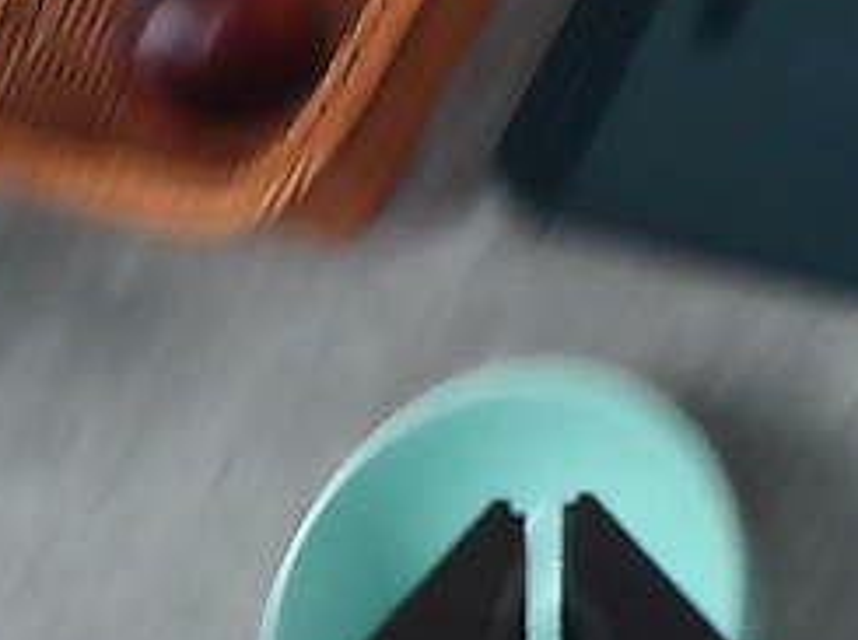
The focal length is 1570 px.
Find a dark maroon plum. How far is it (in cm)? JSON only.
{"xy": [222, 36], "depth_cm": 52.1}
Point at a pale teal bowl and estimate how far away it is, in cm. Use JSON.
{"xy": [527, 431], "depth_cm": 38.8}
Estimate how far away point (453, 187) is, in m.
0.504
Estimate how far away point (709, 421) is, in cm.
41.4
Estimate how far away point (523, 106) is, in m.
0.503
